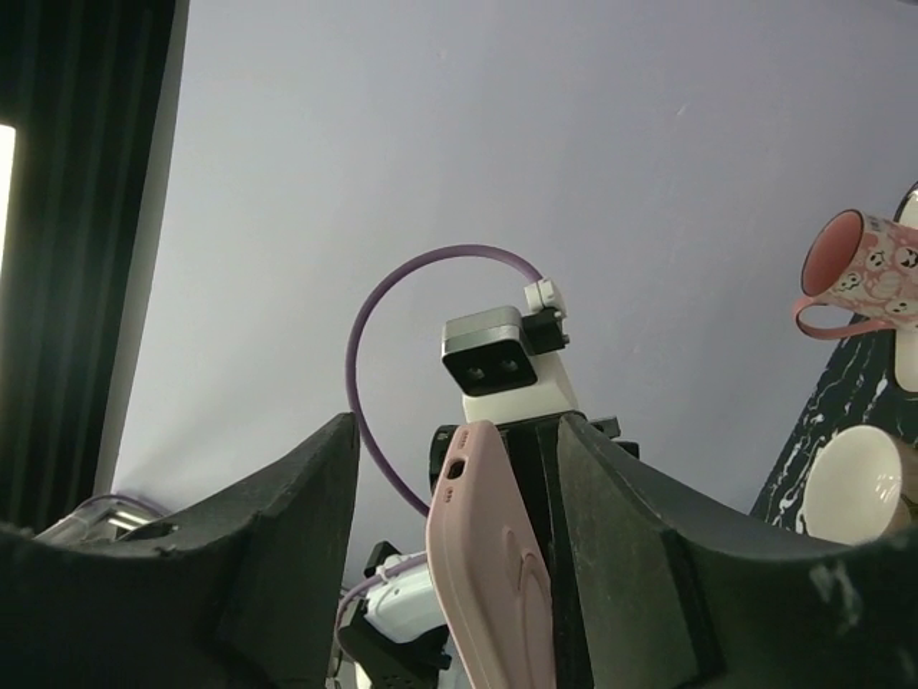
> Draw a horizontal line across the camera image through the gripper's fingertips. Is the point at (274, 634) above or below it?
below
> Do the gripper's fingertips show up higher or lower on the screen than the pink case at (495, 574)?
higher
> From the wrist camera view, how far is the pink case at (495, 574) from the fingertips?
5.6 cm
